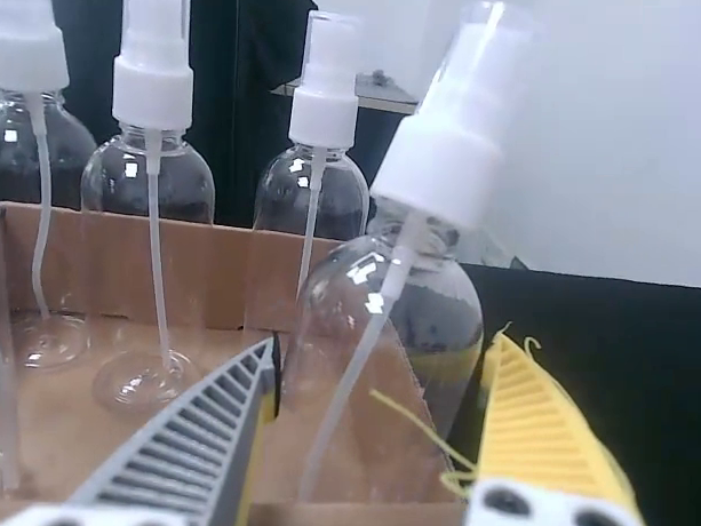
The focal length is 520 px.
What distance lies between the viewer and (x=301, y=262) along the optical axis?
0.634 ft

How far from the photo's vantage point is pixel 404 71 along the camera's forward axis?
5.250 ft

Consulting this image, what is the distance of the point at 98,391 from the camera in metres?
0.191

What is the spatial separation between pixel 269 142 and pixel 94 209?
0.337 metres

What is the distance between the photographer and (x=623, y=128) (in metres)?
1.008

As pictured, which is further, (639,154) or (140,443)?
(639,154)

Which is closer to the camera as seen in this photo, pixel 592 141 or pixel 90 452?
pixel 90 452

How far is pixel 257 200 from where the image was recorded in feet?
0.621

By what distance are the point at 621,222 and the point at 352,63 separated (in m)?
1.023

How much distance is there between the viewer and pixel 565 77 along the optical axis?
3.793 ft

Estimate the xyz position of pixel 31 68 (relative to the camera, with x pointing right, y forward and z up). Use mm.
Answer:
(-96, 153, 58)

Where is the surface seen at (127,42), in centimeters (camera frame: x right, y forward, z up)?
(-6.1, 14.1, 6.0)

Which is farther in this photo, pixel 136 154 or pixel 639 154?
pixel 639 154

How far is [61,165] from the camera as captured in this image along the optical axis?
0.173 meters

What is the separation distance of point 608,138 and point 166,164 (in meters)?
1.081

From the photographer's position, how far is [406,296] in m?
0.114

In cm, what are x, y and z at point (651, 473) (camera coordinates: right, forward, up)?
(13.3, 23.6, -9.3)

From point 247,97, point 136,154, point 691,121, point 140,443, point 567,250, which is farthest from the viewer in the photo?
point 567,250

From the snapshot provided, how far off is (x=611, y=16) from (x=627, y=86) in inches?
5.83

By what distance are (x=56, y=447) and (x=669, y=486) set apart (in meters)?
0.245

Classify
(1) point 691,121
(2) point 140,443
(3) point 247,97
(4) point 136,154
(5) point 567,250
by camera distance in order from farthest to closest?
(5) point 567,250
(1) point 691,121
(3) point 247,97
(4) point 136,154
(2) point 140,443

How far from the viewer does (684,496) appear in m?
0.226
